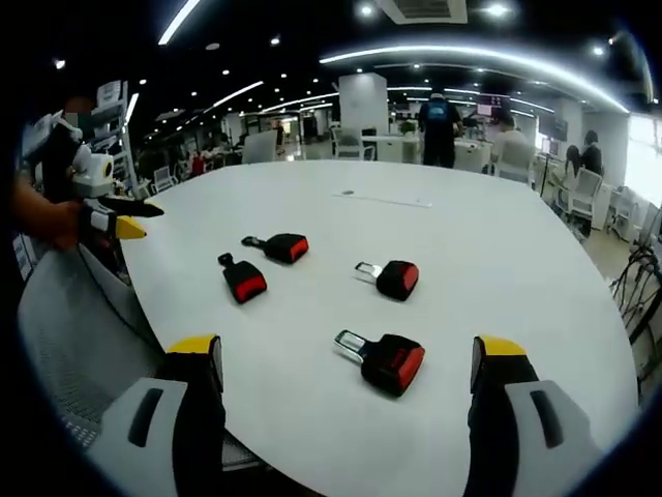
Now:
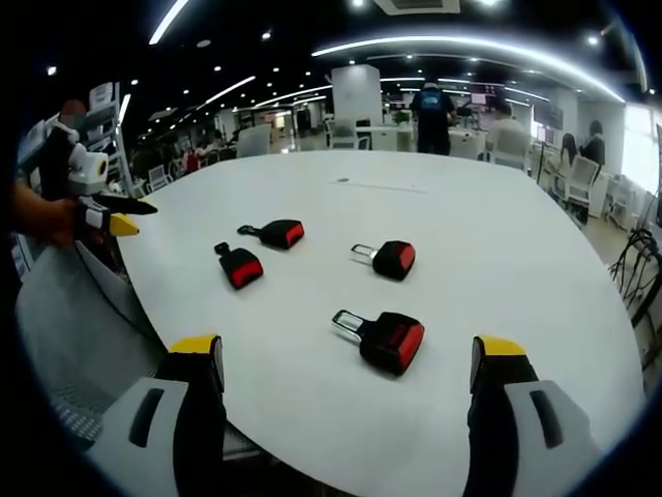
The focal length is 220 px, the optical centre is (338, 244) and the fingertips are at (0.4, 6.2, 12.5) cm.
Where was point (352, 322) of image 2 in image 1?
[354, 342]
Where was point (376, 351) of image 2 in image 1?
[377, 373]
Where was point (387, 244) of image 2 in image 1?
[391, 264]
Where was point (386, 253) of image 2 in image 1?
[390, 272]
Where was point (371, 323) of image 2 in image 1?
[373, 344]
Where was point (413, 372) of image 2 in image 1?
[412, 391]
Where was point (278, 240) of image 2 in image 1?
[283, 254]
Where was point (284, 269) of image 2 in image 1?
[288, 285]
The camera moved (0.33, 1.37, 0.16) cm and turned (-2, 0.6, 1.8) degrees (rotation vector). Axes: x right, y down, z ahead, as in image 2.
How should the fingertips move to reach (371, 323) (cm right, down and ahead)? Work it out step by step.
Same point in image 1: (373, 344)
Lens distortion: too large to triangulate
Estimated depth ~ 19.8 cm
Right of the camera ~ 3.2 cm
Down from the camera ~ 7.6 cm
Offset = (right, down, depth) - fingertips = (3.2, 7.6, 19.8) - (0.4, 6.2, 12.5) = (2.8, 1.4, 7.3) cm
Would the fingertips close on that exact spot? no
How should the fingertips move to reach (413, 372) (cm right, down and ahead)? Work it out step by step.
Same point in image 1: (412, 391)
Lens distortion: too large to triangulate
Estimated depth ~ 16.4 cm
Right of the camera ~ 6.7 cm
Down from the camera ~ 11.5 cm
Offset = (right, down, depth) - fingertips = (6.7, 11.5, 16.4) - (0.4, 6.2, 12.5) = (6.3, 5.3, 3.9) cm
Would the fingertips close on that exact spot? no
